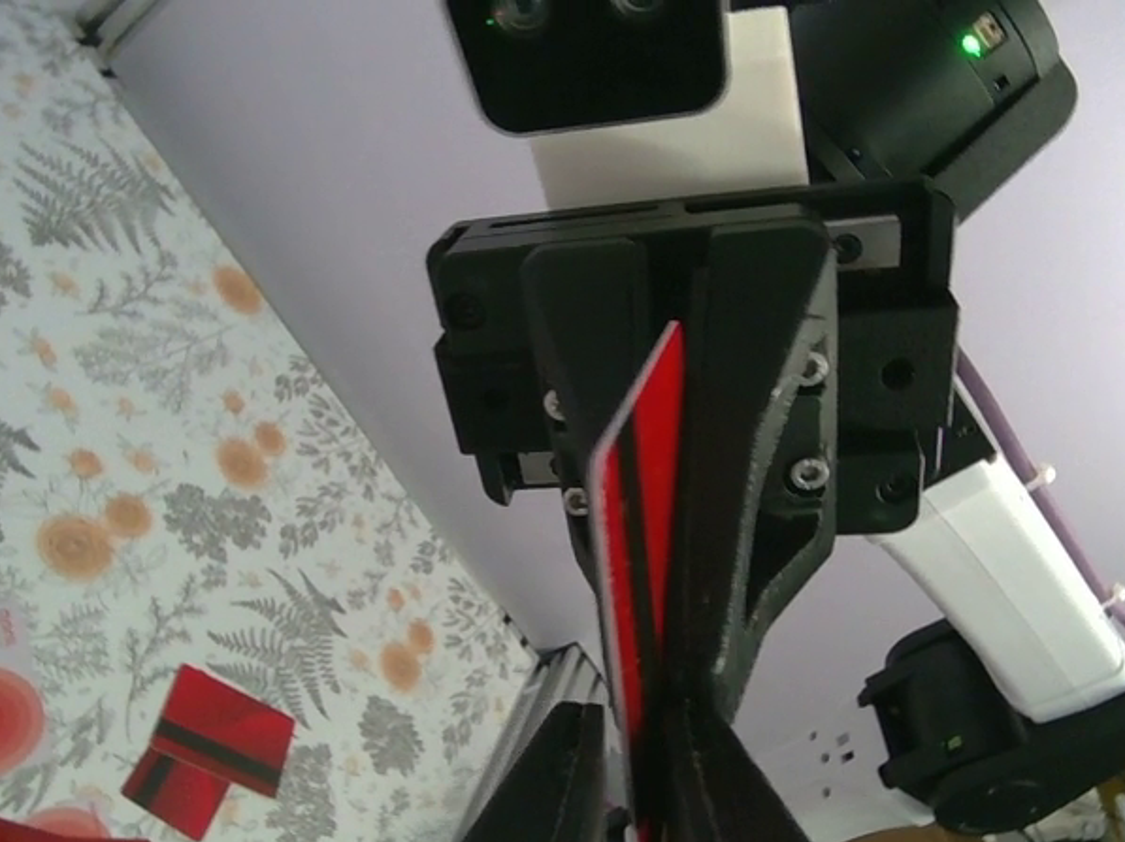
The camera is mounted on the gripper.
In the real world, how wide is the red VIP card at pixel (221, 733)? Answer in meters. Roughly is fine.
approximately 0.05 m
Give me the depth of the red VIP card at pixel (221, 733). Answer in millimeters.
approximately 484 mm
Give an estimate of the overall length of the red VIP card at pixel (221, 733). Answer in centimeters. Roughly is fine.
approximately 8 cm
